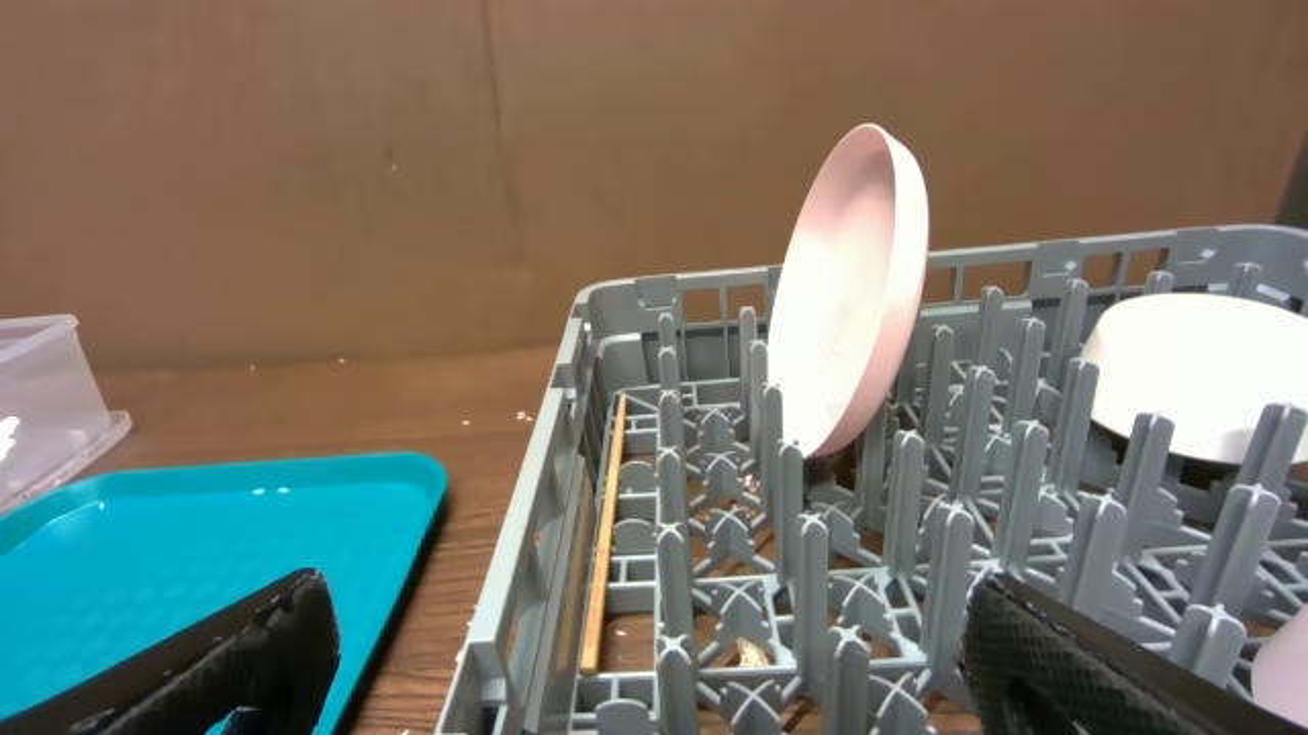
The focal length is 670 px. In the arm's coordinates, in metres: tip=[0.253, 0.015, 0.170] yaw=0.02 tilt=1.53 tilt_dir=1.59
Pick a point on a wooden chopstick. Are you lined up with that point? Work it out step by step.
Wooden chopstick: at (603, 535)
Where the gripper would land if lowered straight down: below the image
Gap right in the image ≈ -0.041 m
Gap up in the image ≈ 0.204 m
Image right, in the arm's axes = (cos(yaw), sin(yaw)) = (cos(0.02), sin(0.02)) = (1.000, 0.020)
Image up, in the arm's axes = (-sin(yaw), cos(yaw)) = (-0.020, 1.000)
Move = gap right × image right + gap up × image up = -0.041 × (1.000, 0.020) + 0.204 × (-0.020, 1.000) = (-0.045, 0.203) m
Goal = tip + move = (0.253, 0.015) + (-0.045, 0.203) = (0.208, 0.218) m
Distance to move = √((-0.045)² + 0.203²) = 0.208 m
Lined up (within 0.02 m)? 0.208 ≥ 0.02, so no
